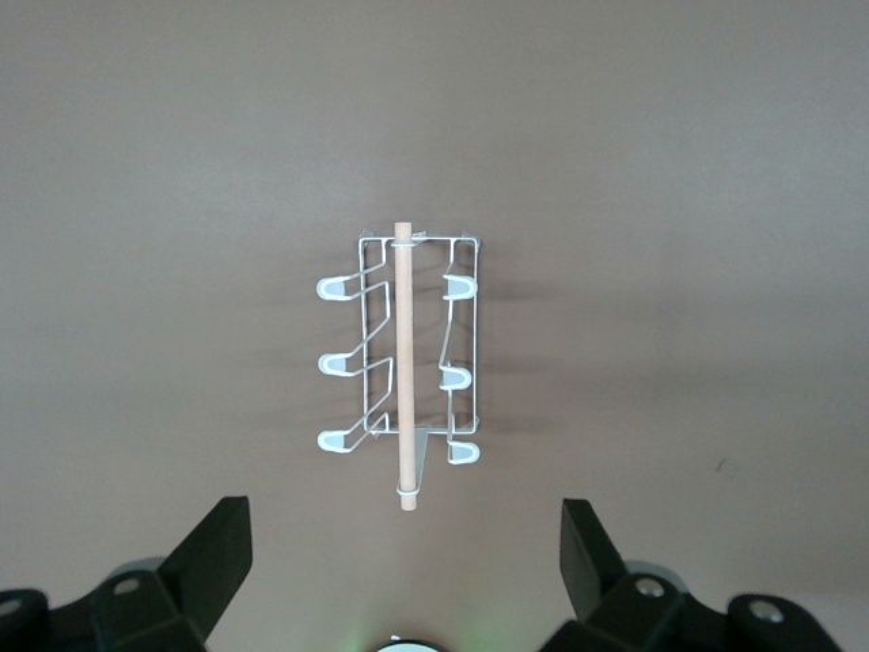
For a straight-on approach to the wooden rod, shift the end effector 1.9 centimeters to the left and 12.2 centimeters up.
The wooden rod lies ahead of the gripper tips, along the gripper axis, by 26.7 centimeters.
